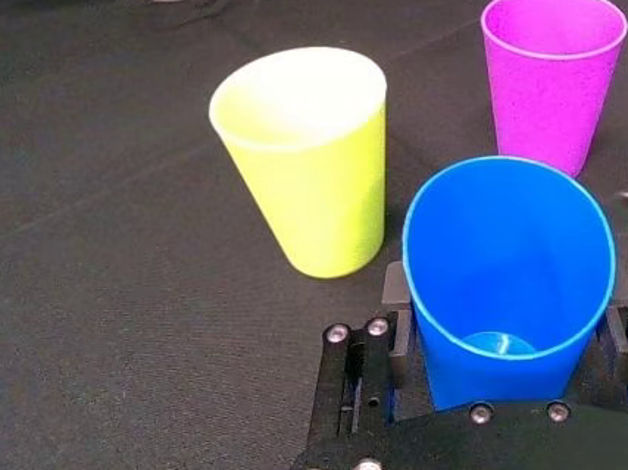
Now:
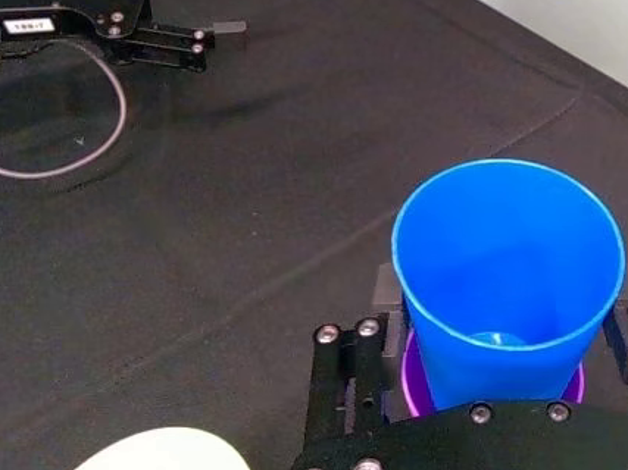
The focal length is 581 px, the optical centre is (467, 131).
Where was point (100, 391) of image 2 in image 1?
hidden
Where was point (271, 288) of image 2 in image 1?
hidden
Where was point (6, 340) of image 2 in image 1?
[155, 104]
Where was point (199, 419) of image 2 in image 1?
hidden
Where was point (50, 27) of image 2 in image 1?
out of view
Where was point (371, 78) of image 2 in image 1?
out of view
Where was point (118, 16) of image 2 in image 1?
out of view
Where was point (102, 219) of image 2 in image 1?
[215, 39]
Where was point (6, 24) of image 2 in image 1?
out of view
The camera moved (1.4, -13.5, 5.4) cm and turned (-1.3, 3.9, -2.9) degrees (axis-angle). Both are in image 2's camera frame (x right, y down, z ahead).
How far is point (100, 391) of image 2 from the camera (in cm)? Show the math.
Match in image 1: hidden, so can't triangulate
Estimated depth ≈ 26.3 cm
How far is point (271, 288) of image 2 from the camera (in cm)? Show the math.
Match in image 1: hidden, so can't triangulate
Estimated depth ≈ 31.1 cm
